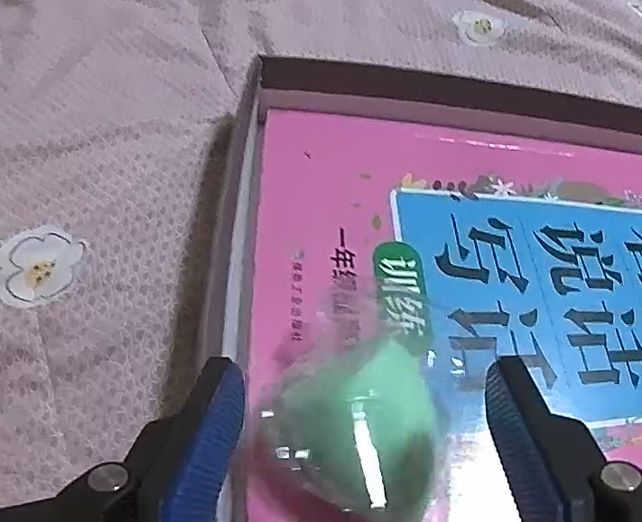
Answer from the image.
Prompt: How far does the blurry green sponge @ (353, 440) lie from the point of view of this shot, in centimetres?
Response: Its depth is about 13.3 centimetres.

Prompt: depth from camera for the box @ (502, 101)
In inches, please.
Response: Roughly 10.4 inches from the viewpoint.

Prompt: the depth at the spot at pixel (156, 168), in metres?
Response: That's 0.223 metres.

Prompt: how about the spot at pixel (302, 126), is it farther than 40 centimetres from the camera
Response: no

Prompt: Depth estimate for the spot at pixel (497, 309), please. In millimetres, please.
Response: Its depth is about 207 millimetres.

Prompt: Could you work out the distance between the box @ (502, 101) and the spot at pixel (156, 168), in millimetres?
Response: Estimated: 172 millimetres.

